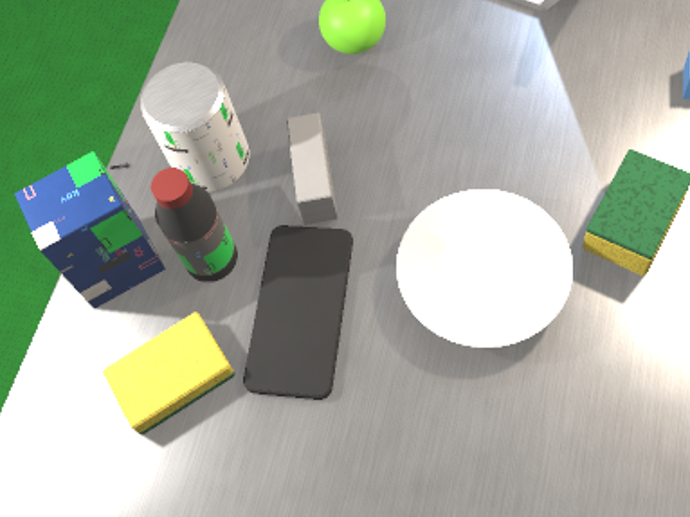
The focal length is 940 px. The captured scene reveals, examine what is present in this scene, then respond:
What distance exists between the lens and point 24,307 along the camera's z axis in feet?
5.997

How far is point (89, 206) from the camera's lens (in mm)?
739

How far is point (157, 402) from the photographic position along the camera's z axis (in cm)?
76.5

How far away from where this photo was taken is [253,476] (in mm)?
755

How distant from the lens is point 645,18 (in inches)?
35.41

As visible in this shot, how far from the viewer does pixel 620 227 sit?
766mm

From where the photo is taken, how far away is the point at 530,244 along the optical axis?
0.803 metres

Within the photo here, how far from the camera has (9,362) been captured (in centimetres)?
178.0
